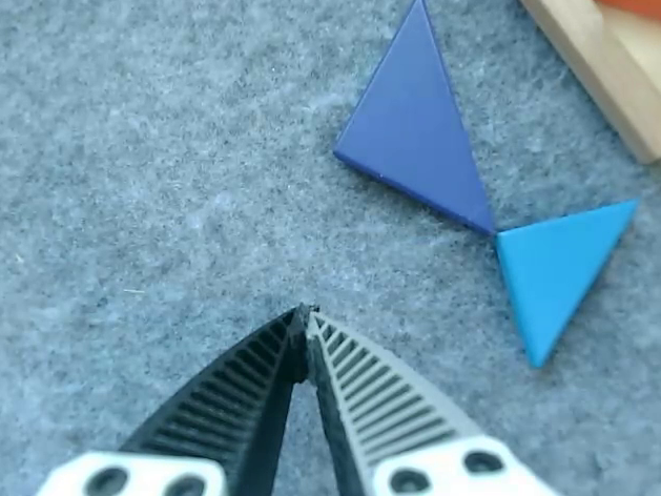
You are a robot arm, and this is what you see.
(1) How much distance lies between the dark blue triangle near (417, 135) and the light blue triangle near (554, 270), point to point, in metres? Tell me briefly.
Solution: Just about 0.047 metres.
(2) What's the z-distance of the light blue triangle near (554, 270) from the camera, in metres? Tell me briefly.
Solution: It's roughly 0.114 metres from the lens.
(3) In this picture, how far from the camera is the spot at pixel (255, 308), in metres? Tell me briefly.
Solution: The camera is 0.136 metres from the spot at pixel (255, 308).
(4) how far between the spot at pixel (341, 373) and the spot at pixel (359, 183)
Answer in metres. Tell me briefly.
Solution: It's about 0.057 metres.
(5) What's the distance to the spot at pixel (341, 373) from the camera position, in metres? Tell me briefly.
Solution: Estimated at 0.098 metres.
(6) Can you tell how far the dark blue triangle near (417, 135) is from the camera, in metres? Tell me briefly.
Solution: Approximately 0.122 metres.
